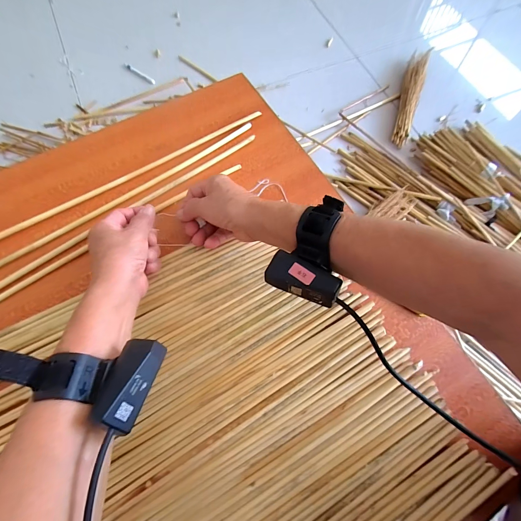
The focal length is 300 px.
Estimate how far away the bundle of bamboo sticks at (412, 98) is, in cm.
80.4
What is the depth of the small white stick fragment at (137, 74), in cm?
85.7
